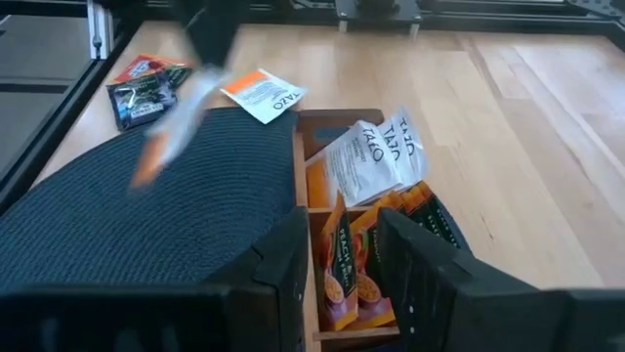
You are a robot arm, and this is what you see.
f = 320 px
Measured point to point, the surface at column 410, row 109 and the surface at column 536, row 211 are 16.3 cm apart.
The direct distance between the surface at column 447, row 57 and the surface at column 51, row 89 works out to 49.9 cm.
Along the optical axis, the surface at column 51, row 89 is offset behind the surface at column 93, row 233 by 11.1 cm.
